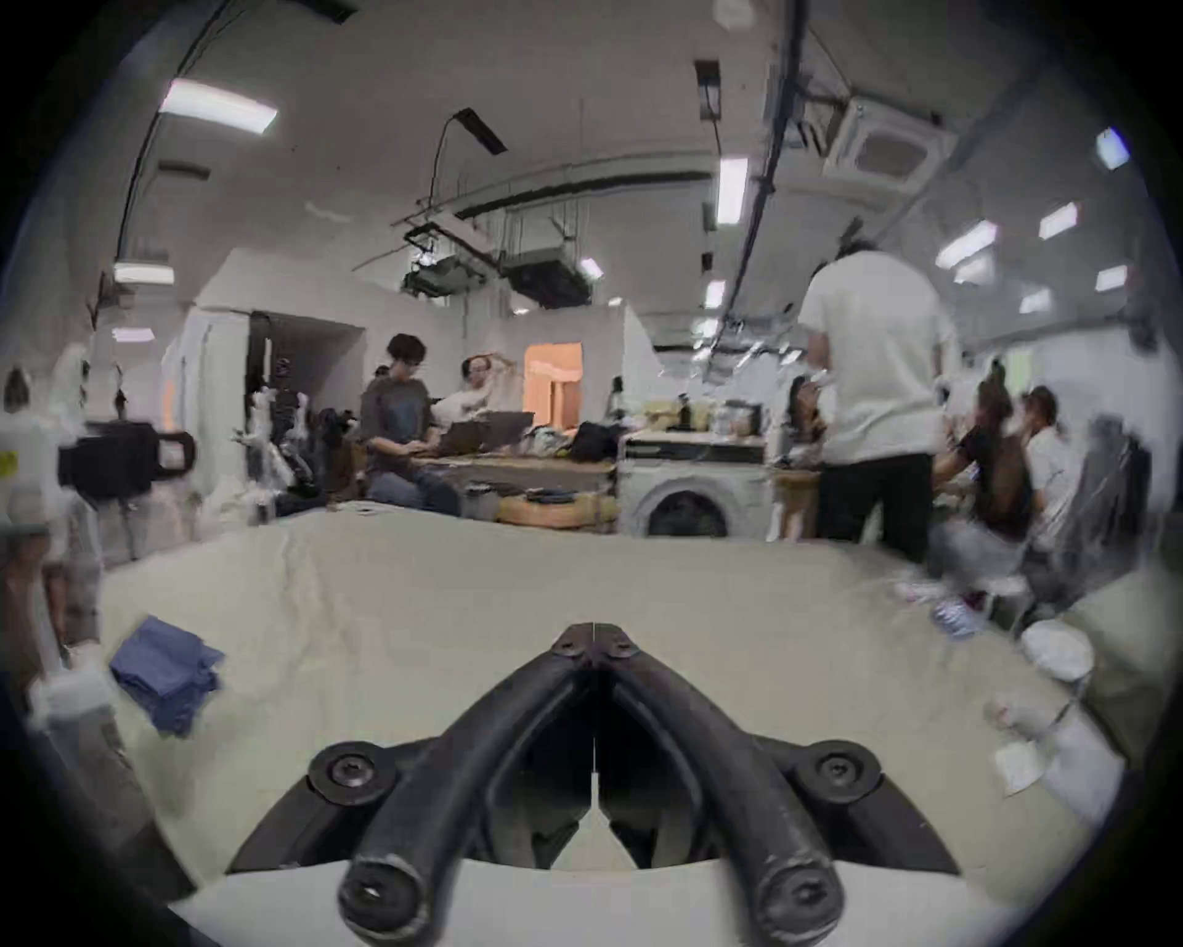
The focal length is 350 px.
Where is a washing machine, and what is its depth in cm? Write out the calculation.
Position in the image: (679, 481)
Edge pixels: (617, 482), (772, 487)
Size in pixels = sqrt((772 - 617)^2 + (487 - 482)^2) = 155 px
Real size: about 63.1 cm
Depth = focal length * real size / size in pixels = 350 * 63.1 / 155 = 142.5 cm
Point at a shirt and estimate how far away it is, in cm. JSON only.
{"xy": [881, 314], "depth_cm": 75.8}
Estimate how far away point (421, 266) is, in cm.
478.4
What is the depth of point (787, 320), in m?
7.26
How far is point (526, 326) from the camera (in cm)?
638.0
